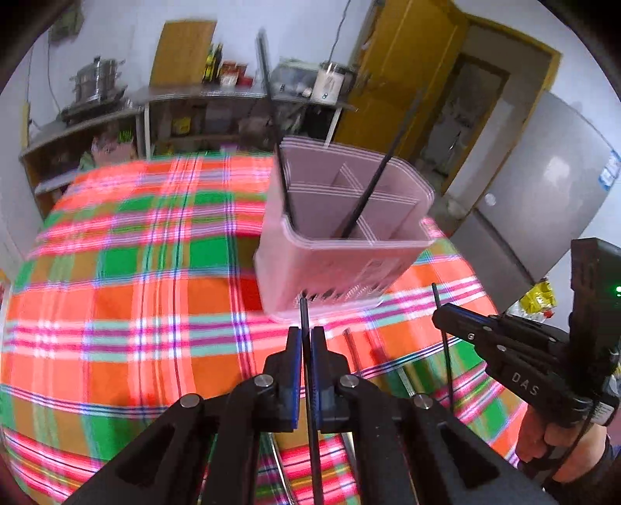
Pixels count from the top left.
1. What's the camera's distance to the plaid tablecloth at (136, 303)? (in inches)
It's roughly 8 inches from the lens.
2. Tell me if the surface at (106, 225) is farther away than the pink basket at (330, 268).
yes
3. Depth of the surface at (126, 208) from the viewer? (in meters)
Looks like 0.26 meters.
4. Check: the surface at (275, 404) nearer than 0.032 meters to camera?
no
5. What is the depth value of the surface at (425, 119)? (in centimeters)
151 centimeters from the camera.
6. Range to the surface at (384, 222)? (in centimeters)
23 centimeters or so.
